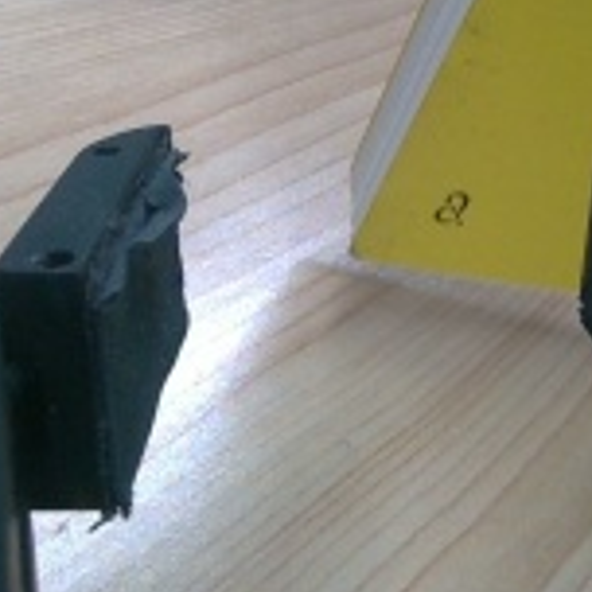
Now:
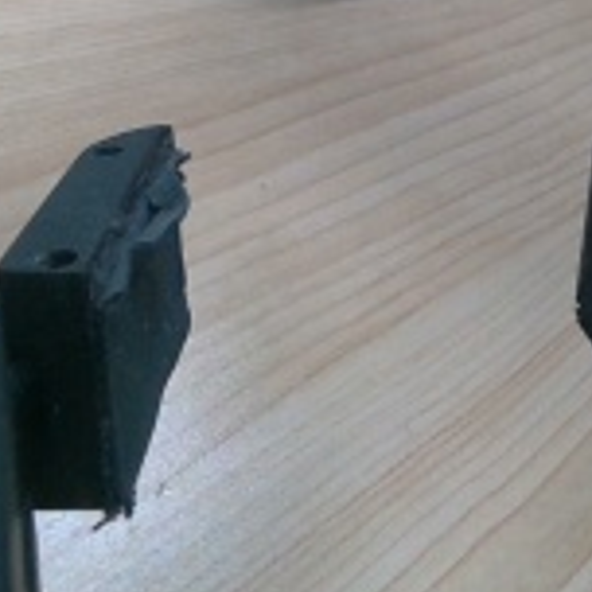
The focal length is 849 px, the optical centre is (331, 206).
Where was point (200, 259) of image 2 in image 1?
hidden
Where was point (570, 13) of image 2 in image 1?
out of view
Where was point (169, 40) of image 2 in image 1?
[85, 29]
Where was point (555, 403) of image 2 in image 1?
[512, 407]
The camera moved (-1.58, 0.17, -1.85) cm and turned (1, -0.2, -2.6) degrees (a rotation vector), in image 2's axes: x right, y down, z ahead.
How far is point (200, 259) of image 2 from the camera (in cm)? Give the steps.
In image 1: hidden, so can't triangulate
Depth ≈ 19.7 cm
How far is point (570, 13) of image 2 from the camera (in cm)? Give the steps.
In image 1: out of view, so can't triangulate
Depth ≈ 34.3 cm
